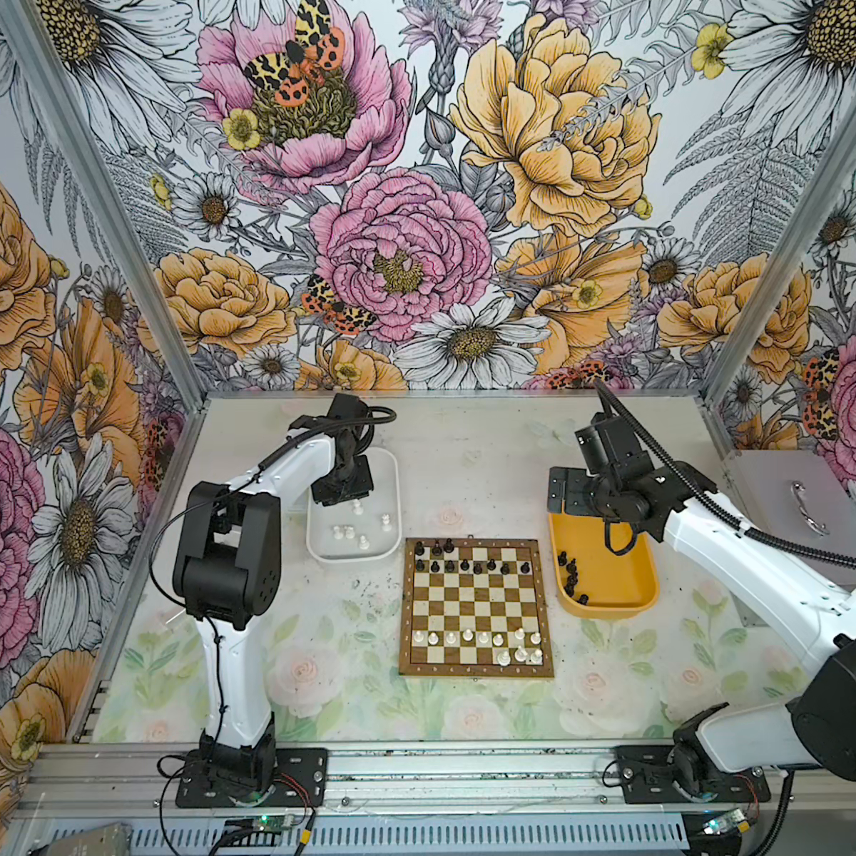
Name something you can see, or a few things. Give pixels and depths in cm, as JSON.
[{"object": "wooden chess board", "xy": [455, 588], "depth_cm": 92.3}]
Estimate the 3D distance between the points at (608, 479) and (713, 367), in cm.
76.1
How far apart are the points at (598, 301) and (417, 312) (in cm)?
37.2
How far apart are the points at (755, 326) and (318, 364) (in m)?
0.94
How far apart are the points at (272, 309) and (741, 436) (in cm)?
104.4
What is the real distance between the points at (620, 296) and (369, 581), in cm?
74.7
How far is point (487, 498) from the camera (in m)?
1.06
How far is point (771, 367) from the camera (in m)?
1.09
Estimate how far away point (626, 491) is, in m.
0.60
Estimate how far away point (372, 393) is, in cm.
130.1
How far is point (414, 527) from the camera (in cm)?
102.2
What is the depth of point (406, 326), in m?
1.15
